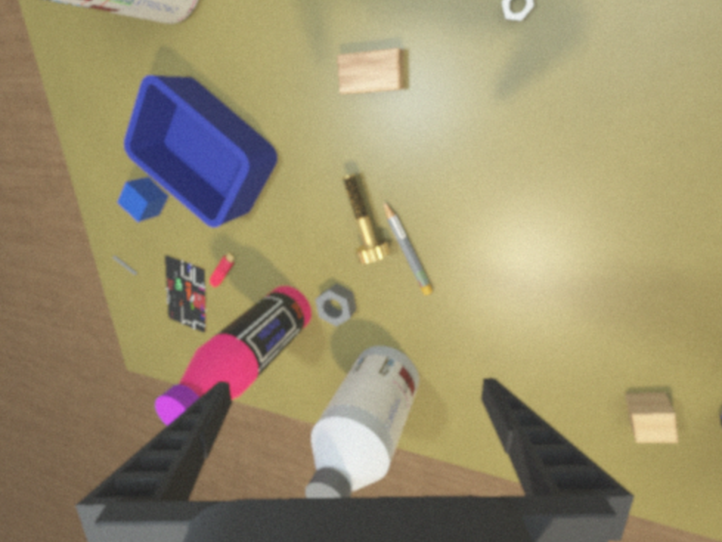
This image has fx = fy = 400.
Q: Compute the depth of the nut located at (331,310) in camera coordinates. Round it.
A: roughly 0.39 metres
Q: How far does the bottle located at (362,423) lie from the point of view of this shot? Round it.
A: roughly 0.30 metres
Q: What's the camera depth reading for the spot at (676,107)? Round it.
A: roughly 0.24 metres
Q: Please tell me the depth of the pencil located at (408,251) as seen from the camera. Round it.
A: roughly 0.33 metres
